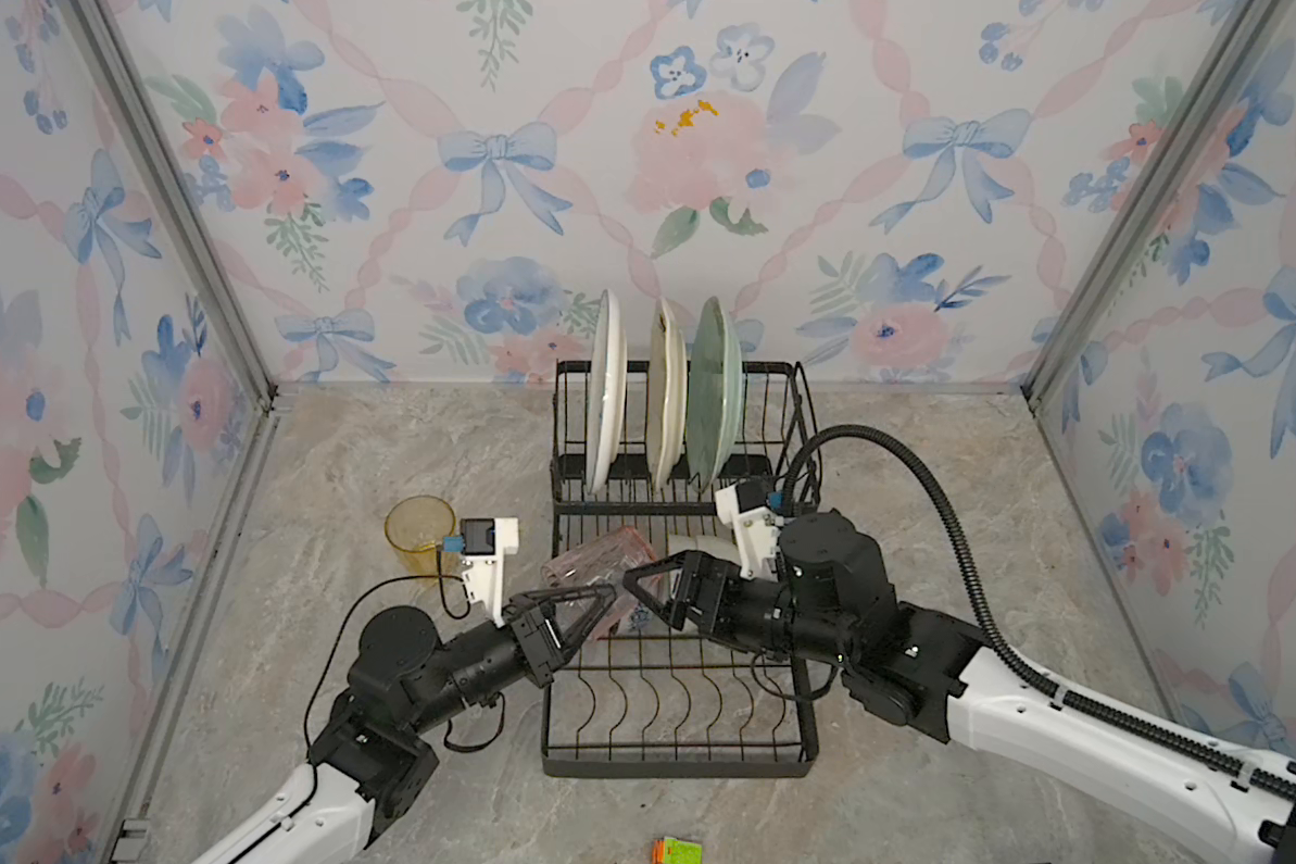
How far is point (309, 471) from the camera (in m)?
1.129
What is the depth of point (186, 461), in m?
1.063
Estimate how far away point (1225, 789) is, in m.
0.446
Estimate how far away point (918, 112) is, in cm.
94.5
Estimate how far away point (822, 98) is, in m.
0.935
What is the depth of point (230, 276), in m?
1.105
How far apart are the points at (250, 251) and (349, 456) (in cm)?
30.1
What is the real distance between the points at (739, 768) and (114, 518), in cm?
73.2
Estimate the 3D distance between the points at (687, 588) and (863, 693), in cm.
15.6
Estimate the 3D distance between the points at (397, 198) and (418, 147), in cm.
8.2
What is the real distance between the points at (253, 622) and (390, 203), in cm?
54.7
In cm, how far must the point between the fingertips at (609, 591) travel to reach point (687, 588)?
8.9
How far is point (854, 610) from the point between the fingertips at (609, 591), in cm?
22.4
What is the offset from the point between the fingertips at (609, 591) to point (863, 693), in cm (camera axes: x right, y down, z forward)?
18.1, 5.3, -13.9
